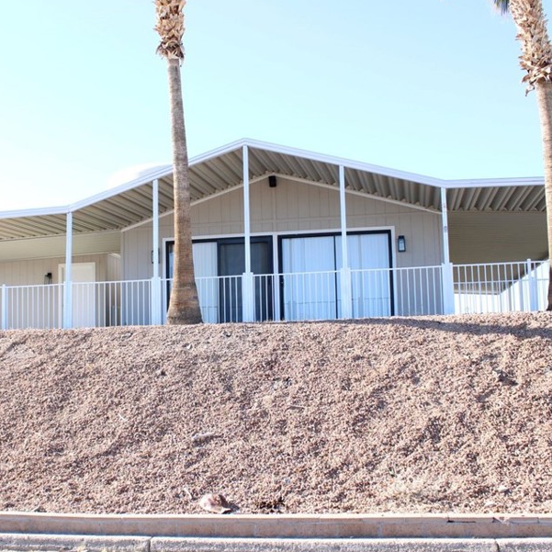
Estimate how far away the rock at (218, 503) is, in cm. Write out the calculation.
Opposite edges: (198, 505), (233, 505)
Real span ≈ 31.8 cm
Span in the image = 233 - 198 = 35 px
Focal length ≈ 760 px
Distance = focal length * real span / span in the image = 760 * 31.8 / 35 = 690.5 cm
